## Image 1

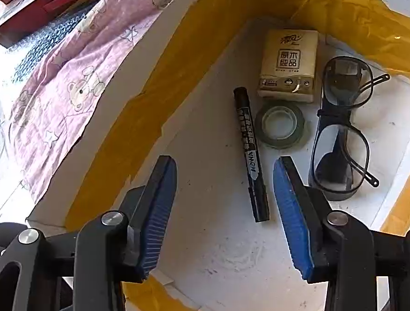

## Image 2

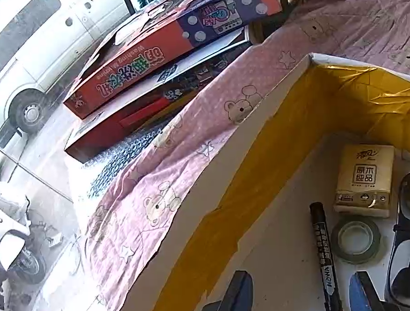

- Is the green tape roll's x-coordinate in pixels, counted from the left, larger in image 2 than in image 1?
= yes
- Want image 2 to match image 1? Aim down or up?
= down
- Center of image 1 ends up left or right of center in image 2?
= right
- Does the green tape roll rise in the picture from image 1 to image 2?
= no
